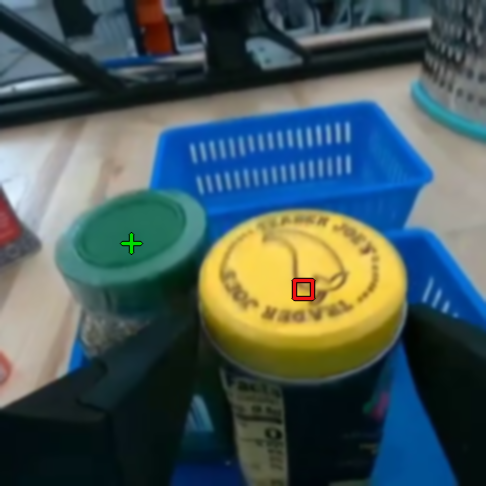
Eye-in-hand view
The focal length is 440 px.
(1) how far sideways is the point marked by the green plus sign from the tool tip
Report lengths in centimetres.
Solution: 4.6 cm left
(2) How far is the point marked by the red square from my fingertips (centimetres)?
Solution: 1.6 cm
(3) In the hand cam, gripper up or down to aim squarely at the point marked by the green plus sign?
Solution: up
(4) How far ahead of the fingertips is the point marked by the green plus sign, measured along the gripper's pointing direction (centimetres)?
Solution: 1.9 cm
